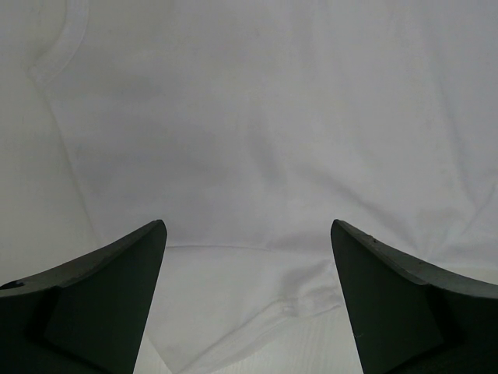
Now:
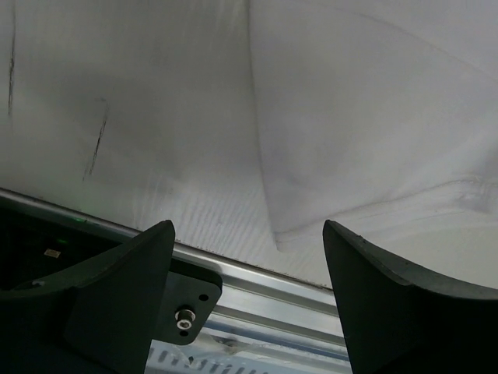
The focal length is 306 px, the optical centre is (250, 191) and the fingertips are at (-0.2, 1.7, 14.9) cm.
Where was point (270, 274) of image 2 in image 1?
out of view
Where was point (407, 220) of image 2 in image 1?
[257, 336]
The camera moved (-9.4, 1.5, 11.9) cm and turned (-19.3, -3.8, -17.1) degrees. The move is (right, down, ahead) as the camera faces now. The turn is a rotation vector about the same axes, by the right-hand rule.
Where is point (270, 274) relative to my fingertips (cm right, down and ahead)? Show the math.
Same point in image 1: out of view, so can't triangulate
Estimated depth ~ 20.2 cm
Right of the camera = (x - centre x) * depth / focal length = (270 - 250) * 20.2 / 306 = 1.3 cm
Down from the camera = (y - centre y) * depth / focal length = (274 - 191) * 20.2 / 306 = 5.5 cm
From the fingertips = (right, down, depth) - fingertips = (1.3, 5.5, 20.2) - (-0.2, 1.7, 14.9) = (1.5, 3.8, 5.3) cm
Between the fingers? no
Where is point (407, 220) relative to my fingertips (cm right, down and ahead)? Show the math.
Same point in image 1: (257, 336)
Lens distortion: small
Corrected for the turn = (257, 336) rotated by (19.3, 3.8, 17.1) degrees = (251, 224)
Parallax in x = 251 - 407 = -156 px
Pixels from centre = 251 - 250 = 1 px
Depth = (focal length * move right - pixels from centre * move ahead) / parallax = (306 * (-9.4) - 1 * 11.9) / (-156) = (-2876.4 - 11.9) / (-156) = -2888.3 / (-156) = 18.5 cm
Right of the camera = (x - centre x) * depth / focal length = (407 - 250) * 18.5 / 306 = 9.5 cm
Down from the camera = (y - centre y) * depth / focal length = (220 - 191) * 18.5 / 306 = 1.8 cm
From the fingertips = (right, down, depth) - fingertips = (9.5, 1.8, 18.5) - (-0.2, 1.7, 14.9) = (9.7, 0.1, 3.6) cm
Between the fingers? no
